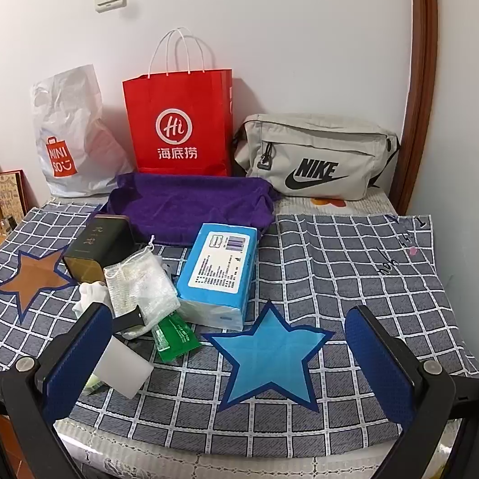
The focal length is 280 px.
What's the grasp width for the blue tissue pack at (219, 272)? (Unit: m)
Side to side, the width of the blue tissue pack at (219, 272) is about 0.092 meters.

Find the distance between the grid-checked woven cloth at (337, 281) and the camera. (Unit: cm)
In camera coordinates, the grid-checked woven cloth at (337, 281) has a depth of 40.6 centimeters.

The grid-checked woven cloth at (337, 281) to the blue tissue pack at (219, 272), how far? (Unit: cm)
The straight-line distance between the grid-checked woven cloth at (337, 281) and the blue tissue pack at (219, 272) is 18.7 centimeters.

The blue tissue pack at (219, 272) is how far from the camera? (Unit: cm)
From the viewpoint of this photo, the blue tissue pack at (219, 272) is 36.4 centimeters away.

